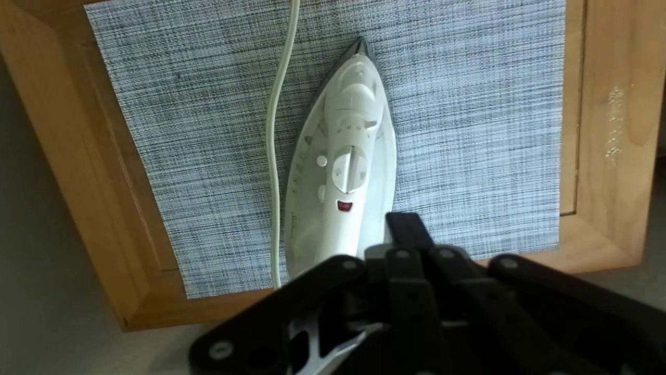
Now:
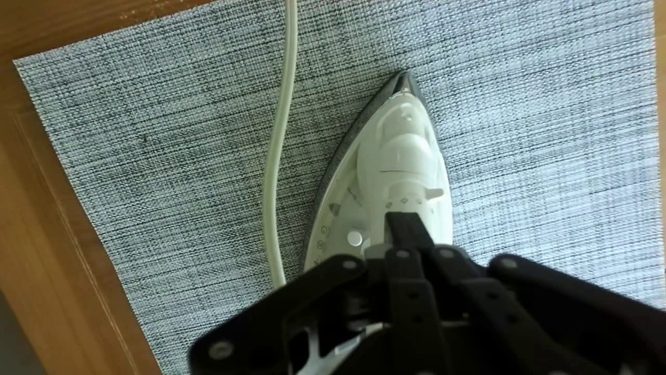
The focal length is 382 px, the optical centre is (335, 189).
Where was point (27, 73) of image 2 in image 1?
[94, 16]
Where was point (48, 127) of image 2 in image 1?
[106, 59]
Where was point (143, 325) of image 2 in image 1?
[165, 221]
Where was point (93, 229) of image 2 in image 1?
[133, 142]
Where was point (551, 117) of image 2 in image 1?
[485, 89]
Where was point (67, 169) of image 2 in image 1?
[118, 93]
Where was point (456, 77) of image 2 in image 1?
[416, 50]
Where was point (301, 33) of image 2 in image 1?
[302, 5]
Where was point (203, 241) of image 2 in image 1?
[216, 160]
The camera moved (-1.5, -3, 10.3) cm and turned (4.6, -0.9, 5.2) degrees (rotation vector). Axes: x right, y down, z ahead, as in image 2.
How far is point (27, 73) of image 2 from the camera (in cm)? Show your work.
Same point in image 1: (94, 16)
Lens distortion: small
Corrected for the turn = (94, 16) rotated by (-4.6, 0.9, -5.2) degrees = (97, 74)
Parallax in x = 97 - 27 = 70 px
Pixels from centre = 97 - 335 = -238 px
Depth = (focal length * move right - pixels from centre * move ahead) / parallax = (382 * (-1.5) - (-238) * 10.3) / 70 = (-573 - (-2451.4)) / 70 = 1878.4 / 70 = 26.8 cm
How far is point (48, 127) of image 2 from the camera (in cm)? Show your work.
Same point in image 1: (106, 59)
Lens distortion: small
Corrected for the turn = (106, 59) rotated by (-4.6, 0.9, -5.2) degrees = (110, 114)
Parallax in x = 110 - 48 = 62 px
Pixels from centre = 110 - 335 = -225 px
Depth = (focal length * move right - pixels from centre * move ahead) / parallax = (382 * (-1.5) - (-225) * 10.3) / 62 = (-573 - (-2317.5)) / 62 = 1744.5 / 62 = 28.1 cm
